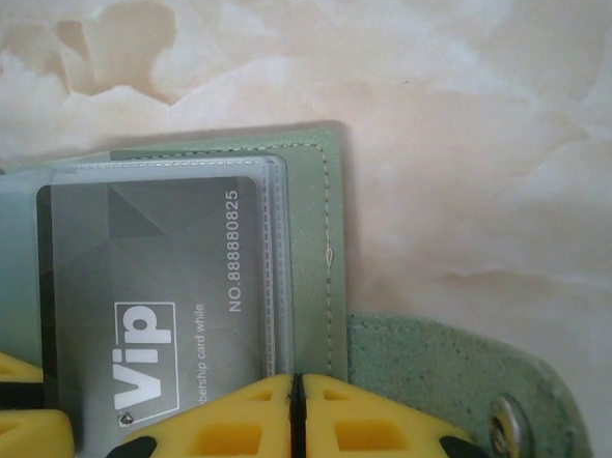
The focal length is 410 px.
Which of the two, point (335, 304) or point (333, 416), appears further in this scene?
point (335, 304)

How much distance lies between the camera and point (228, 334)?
0.09 m

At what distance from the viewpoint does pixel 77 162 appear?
0.10 meters

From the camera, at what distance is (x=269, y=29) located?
99 mm

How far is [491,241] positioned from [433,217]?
0.01m

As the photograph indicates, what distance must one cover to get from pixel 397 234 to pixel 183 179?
0.05m

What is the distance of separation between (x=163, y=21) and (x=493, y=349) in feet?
0.37

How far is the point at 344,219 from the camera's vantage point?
9.4cm

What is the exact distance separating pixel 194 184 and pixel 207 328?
0.108 ft

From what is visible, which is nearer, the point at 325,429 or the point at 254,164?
the point at 325,429

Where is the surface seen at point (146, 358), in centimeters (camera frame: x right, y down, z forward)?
(-3.7, 3.0, 9.4)

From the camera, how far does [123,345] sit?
0.09 meters

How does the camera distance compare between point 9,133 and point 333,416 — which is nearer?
point 333,416

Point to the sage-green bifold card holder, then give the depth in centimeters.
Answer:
(313, 225), 9.1 centimeters

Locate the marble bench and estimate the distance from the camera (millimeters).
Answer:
(464, 142), 87 millimeters

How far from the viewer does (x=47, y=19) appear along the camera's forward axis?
4.62 inches

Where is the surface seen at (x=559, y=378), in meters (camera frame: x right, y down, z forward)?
(0.049, 0.029, 0.079)

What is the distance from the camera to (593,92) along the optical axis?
0.08m

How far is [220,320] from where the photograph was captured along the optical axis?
0.09 m
